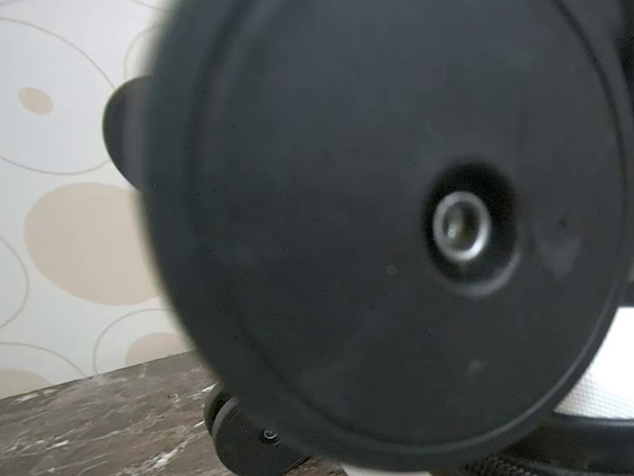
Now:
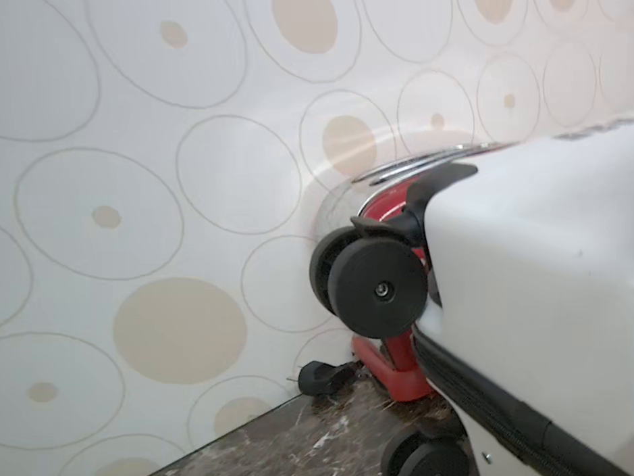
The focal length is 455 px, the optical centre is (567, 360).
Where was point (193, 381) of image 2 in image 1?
[110, 302]
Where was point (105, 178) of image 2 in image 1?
[41, 59]
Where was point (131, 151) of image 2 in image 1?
[75, 37]
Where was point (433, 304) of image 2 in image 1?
hidden
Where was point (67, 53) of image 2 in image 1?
out of view
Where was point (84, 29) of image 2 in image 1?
out of view
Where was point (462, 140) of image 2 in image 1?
hidden
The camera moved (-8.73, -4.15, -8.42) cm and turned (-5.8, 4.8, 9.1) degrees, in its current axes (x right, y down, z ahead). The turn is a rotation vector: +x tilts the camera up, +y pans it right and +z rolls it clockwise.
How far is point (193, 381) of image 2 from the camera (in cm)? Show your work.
In image 1: (110, 302)
Lens distortion: small
Without the rotation = (110, 302) rotated by (5.8, -4.8, -9.1) degrees = (13, 332)
Shift in x = 13 - 193 = -180 px
Pixels from centre = 13 - 567 = -554 px
Depth = (focal length * move right - pixels from centre * move ahead) / shift = (455 * (-8.73) - (-554) * (-8.42)) / (-180) = (-3972.15 - 4664.68) / (-180) = -8636.83 / (-180) = 48.0 cm
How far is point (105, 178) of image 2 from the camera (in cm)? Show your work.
In image 1: (41, 59)
Lens distortion: small, but non-square pixels can throw off triangulation
Depth by eye: about 38.9 cm
